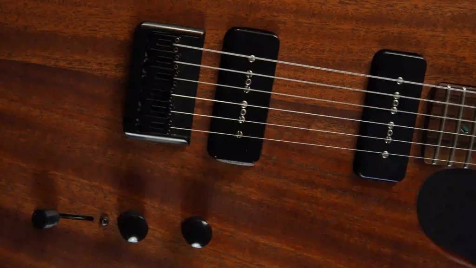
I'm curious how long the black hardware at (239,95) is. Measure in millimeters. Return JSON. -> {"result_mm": 83}
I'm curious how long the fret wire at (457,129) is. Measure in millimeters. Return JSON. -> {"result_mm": 54}
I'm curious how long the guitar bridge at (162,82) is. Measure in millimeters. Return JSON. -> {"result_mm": 70}
